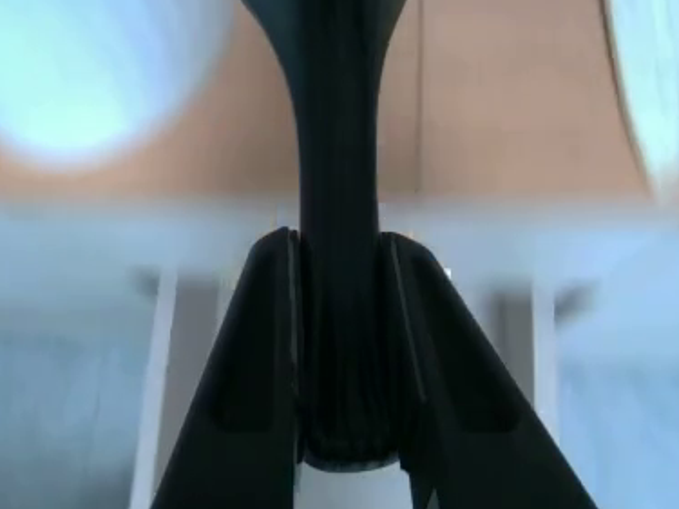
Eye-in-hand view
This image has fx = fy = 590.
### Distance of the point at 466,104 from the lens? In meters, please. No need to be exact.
0.29

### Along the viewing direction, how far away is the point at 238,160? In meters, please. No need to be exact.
0.29

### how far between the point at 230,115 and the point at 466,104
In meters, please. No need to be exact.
0.11

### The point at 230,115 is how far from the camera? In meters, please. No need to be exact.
0.29

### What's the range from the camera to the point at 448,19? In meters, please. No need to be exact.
0.30

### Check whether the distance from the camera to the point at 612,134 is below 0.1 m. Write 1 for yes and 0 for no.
0

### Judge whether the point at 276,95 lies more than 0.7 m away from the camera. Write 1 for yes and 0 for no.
0

